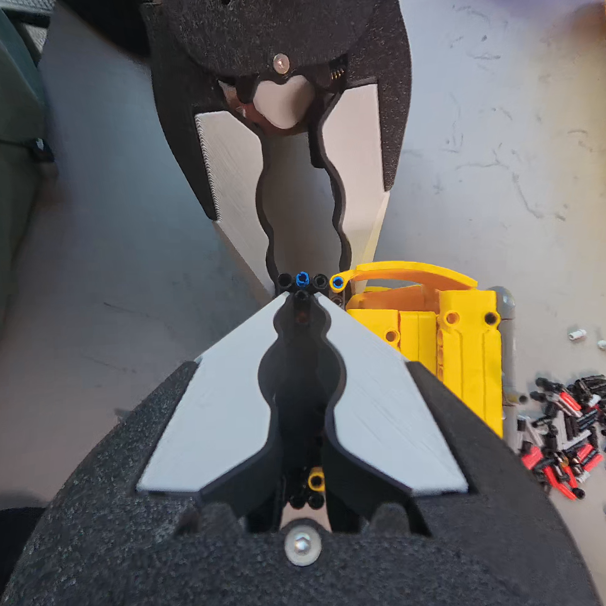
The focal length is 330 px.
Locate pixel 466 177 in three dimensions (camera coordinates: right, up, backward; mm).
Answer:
(117, 88, -246)

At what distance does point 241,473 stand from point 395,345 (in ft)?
0.33

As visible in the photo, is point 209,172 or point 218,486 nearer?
point 218,486

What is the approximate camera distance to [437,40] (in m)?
0.25

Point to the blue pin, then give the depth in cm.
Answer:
[302, 278], 15.6 cm

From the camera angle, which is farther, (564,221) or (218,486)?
(564,221)

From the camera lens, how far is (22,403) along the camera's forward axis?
0.21m

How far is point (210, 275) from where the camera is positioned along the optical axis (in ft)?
0.74

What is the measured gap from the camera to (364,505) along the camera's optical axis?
0.07 m

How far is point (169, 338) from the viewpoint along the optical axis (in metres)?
0.22

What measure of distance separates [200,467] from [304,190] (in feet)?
0.67

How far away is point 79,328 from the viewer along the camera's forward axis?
8.47 inches

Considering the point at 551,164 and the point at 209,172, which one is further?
the point at 551,164

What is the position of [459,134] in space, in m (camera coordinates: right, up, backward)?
(0.112, 0.119, -0.248)

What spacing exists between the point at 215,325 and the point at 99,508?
0.17 meters

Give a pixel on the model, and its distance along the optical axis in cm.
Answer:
[459,344], 14.0 cm

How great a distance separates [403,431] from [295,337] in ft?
0.28

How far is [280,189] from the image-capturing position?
234 millimetres

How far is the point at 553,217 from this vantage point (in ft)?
0.82
